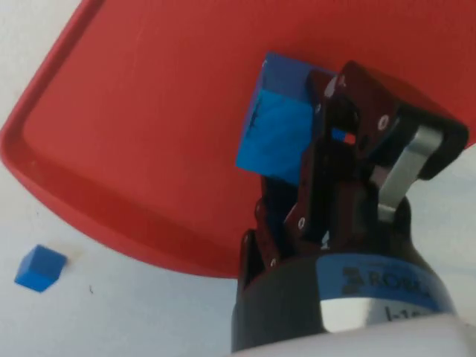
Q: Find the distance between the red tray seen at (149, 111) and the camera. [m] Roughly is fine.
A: 0.31
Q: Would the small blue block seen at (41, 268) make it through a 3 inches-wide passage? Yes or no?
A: yes
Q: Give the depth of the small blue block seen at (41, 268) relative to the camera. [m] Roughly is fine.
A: 0.41
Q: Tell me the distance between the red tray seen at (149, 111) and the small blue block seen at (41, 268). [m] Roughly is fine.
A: 0.19
